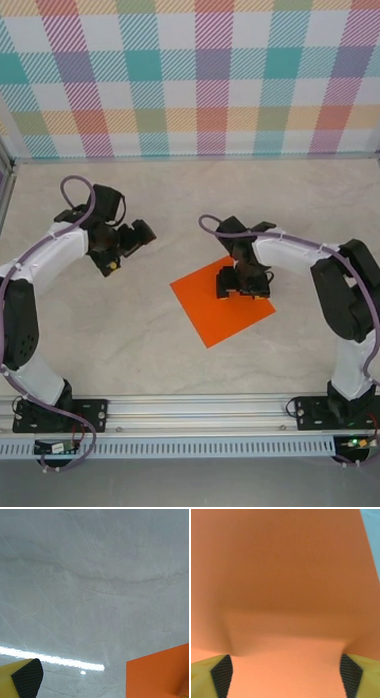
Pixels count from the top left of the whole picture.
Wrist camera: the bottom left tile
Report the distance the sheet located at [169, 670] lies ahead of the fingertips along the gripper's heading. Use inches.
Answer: 4.5 in or so.
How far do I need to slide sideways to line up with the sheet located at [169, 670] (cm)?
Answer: Approximately 8.2 cm to the right.
